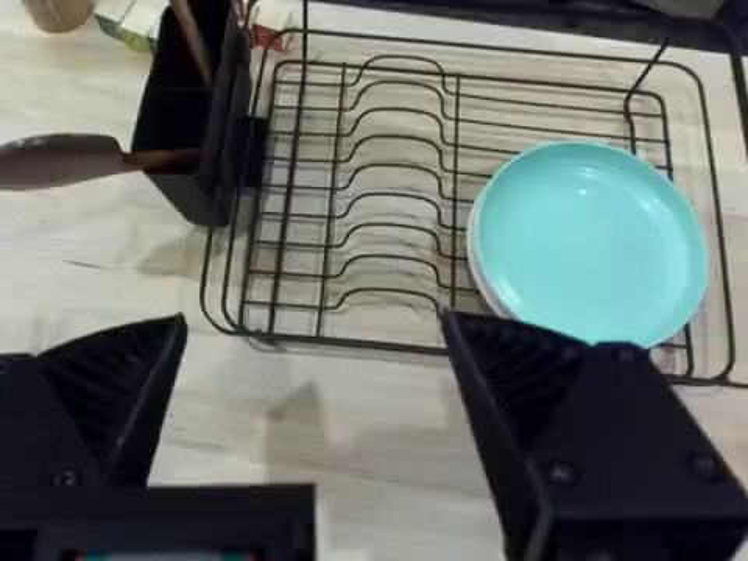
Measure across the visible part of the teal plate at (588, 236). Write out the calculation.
Real size ≈ 18.0 cm
Edge pixels: (476, 204), (706, 279)
Size in pixels = √((706 - 476)² + (279 - 204)²) = 242 px
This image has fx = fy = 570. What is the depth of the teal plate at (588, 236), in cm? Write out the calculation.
Distance = focal length · real size / size in pixels = 570 · 18.0 / 242 = 42.4 cm
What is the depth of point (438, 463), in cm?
44.8
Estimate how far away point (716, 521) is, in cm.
10.5
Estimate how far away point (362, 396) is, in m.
0.465
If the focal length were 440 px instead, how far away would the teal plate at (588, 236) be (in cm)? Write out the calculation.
Distance = focal length · real size / size in pixels = 440 · 18.0 / 242 = 32.7 cm
